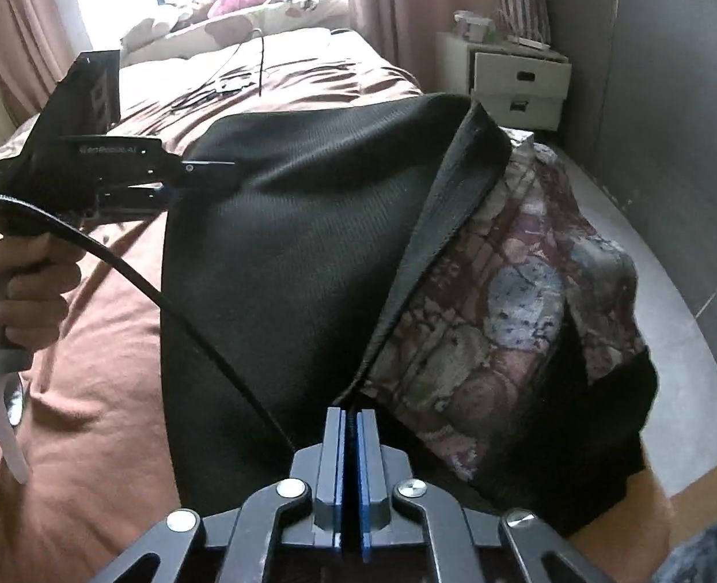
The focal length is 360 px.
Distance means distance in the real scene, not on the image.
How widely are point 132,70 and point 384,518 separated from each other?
211.0 centimetres

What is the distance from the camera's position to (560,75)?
119.2cm

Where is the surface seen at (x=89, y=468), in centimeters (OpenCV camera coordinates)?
(-16.0, 9.8, 15.5)

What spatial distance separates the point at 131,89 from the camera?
1141 mm

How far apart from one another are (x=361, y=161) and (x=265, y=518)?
0.657 ft

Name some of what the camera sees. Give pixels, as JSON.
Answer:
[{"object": "thicker hem band", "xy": [445, 216]}, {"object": "black pants", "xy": [295, 264]}, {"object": "patterned cloth", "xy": [503, 314]}, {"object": "brown bedspread", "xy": [83, 378]}]

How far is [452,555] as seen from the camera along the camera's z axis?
53 mm

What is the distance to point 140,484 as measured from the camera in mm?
154

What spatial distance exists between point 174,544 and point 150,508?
134 mm

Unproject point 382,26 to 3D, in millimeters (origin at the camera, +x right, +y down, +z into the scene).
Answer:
(118, -1265, 1405)

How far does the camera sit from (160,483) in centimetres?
15.6

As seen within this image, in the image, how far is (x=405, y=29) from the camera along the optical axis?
1.351 m

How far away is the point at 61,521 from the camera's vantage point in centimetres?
13.1

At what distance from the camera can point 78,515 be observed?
0.446 feet

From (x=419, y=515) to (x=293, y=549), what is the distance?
1.10 inches
